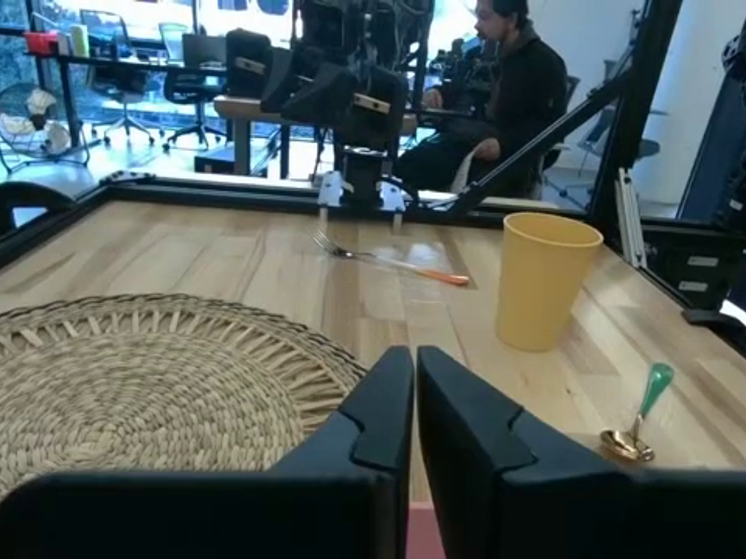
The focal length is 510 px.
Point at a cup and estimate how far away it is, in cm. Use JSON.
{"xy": [550, 246], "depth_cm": 39.0}
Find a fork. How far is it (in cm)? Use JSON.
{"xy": [457, 280], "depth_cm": 57.4}
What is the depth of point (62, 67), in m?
3.796
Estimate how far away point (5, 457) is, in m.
0.282
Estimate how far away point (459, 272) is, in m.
0.599
